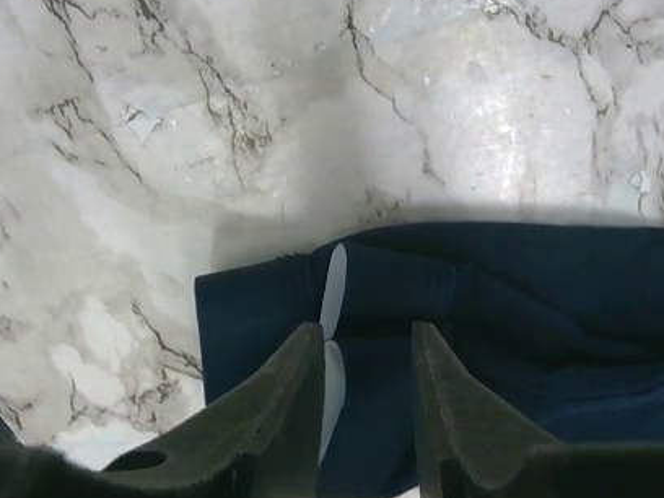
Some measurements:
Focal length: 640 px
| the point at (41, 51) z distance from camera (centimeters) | 17 |
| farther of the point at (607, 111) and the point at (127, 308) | point at (127, 308) |
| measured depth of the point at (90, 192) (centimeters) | 18 |
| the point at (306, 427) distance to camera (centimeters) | 11 |
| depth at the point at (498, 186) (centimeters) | 18 |
